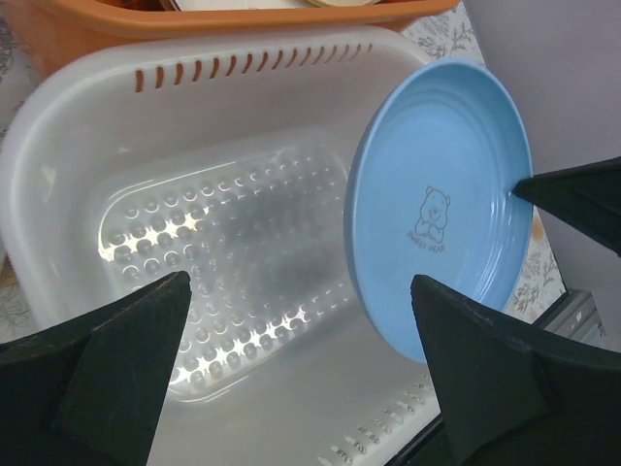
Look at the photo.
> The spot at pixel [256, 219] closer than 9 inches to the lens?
no
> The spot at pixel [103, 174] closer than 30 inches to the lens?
yes
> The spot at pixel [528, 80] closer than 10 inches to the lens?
no
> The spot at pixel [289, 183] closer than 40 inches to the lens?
yes
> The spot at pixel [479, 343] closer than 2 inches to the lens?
no
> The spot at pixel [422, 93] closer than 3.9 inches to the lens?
no
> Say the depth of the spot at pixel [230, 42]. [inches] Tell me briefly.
Looks like 9.1 inches.
